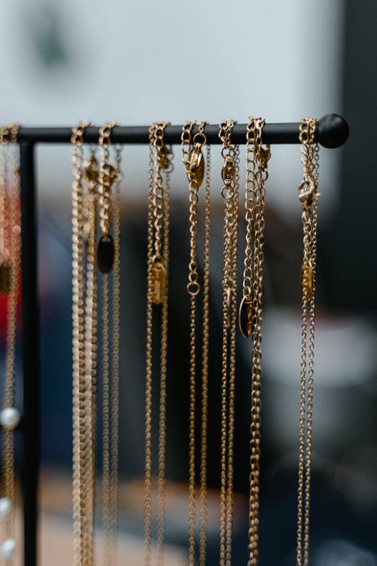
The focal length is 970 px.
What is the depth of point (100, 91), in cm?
50.0
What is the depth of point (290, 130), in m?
0.282
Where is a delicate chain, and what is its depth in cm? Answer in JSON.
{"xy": [115, 359], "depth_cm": 34.6}
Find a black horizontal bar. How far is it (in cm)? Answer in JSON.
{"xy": [140, 134], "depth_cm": 30.7}
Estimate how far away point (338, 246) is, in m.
0.460
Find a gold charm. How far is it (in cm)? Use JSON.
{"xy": [158, 282], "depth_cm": 32.1}
